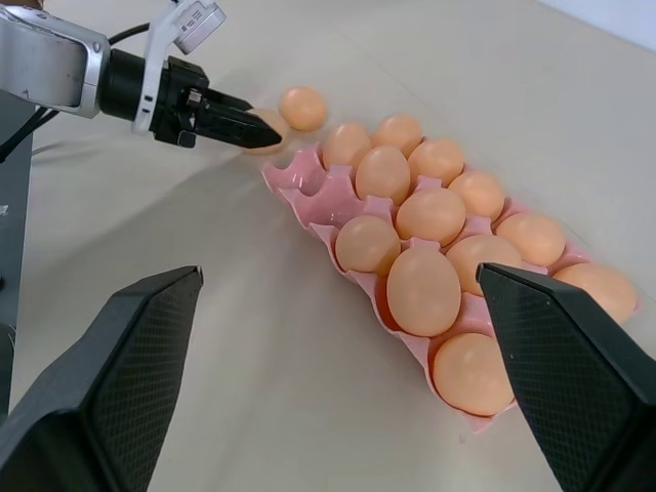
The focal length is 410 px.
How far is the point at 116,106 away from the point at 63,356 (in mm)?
270

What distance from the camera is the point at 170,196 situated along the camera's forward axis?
33.3 centimetres

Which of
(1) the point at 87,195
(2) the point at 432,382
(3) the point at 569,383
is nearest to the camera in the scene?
(3) the point at 569,383

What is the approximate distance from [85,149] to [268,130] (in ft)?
0.593

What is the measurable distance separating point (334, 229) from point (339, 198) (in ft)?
0.146

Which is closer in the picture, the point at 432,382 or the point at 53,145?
the point at 432,382

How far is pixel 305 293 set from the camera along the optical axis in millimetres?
267

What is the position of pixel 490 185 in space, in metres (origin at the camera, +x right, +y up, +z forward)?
(0.116, 0.042, 0.276)

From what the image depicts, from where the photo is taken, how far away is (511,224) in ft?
0.844

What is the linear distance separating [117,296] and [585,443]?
8.4cm

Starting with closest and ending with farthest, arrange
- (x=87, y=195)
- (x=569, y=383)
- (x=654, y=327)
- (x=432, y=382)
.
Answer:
(x=569, y=383)
(x=432, y=382)
(x=654, y=327)
(x=87, y=195)

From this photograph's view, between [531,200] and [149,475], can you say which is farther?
[531,200]

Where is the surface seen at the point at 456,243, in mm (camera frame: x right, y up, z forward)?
(83, 1, 248)

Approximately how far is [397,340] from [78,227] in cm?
25.3

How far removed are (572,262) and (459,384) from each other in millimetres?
119

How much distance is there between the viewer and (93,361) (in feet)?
0.198

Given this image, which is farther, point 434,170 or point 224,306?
point 434,170

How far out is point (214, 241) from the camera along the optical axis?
0.298 m

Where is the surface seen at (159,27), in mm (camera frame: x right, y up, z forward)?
(-113, 152, 278)

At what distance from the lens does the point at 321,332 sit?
247 mm

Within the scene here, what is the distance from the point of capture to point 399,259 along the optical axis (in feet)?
0.748

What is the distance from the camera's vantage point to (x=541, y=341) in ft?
0.247

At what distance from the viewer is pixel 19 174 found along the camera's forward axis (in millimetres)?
354
